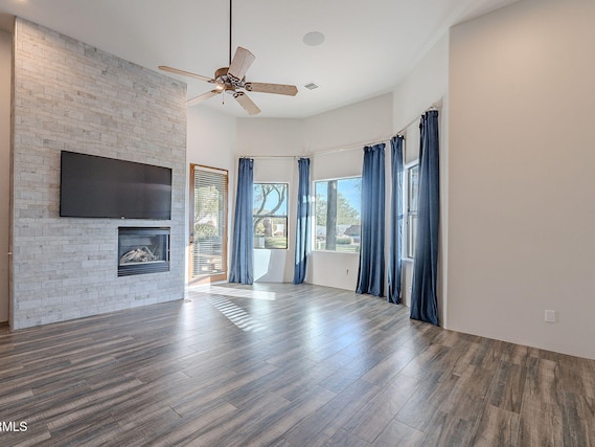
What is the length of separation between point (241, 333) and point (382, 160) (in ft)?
12.3

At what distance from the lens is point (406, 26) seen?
367cm

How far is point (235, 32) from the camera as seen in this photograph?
3705 millimetres

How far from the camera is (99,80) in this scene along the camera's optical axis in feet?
13.4

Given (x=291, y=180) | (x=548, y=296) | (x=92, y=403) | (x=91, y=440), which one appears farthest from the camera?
(x=291, y=180)

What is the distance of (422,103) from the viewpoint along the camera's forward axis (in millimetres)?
4421

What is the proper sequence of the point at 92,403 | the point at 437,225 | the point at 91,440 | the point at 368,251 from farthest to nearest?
1. the point at 368,251
2. the point at 437,225
3. the point at 92,403
4. the point at 91,440

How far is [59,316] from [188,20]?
3.93 meters

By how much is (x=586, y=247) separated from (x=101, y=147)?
18.8ft

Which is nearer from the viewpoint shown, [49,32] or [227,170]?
[49,32]

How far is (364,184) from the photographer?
5.62m

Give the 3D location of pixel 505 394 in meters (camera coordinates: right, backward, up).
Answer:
(1.57, -2.35, -1.29)

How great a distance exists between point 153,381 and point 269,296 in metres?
2.97

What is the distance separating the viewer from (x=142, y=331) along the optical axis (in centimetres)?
347

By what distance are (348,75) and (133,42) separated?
3.08 meters

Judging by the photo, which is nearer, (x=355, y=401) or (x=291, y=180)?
(x=355, y=401)

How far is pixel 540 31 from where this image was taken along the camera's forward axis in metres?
3.28

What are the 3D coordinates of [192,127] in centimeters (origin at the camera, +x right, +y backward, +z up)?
(-202, -578, 185)

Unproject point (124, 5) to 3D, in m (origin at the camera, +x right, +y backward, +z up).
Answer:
(-1.87, -3.21, 2.35)

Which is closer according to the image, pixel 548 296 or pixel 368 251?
pixel 548 296

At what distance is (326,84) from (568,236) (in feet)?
12.5

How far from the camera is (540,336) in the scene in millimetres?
3270

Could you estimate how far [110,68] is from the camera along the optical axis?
13.7 feet
